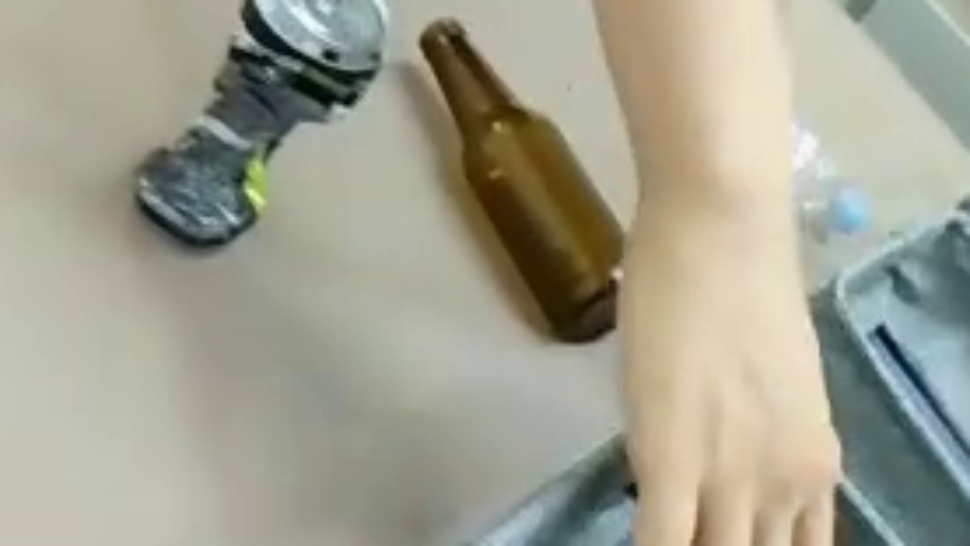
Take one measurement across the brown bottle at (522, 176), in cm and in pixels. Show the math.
Real span ≈ 5.1 cm
Edge pixels: (481, 200), (569, 150)
Apparent span = √((569 − 481)² + (200 − 150)²) = 101 px
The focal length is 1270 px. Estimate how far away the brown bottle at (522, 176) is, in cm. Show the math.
Depth = focal length × real span ÷ apparent span = 1270 × 5.1 ÷ 101 = 64.1 cm
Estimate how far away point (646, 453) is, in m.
0.400
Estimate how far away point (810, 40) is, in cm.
111.5
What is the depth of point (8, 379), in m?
0.424
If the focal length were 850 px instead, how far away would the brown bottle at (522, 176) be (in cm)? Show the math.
Depth = focal length × real span ÷ apparent span = 850 × 5.1 ÷ 101 = 42.9 cm
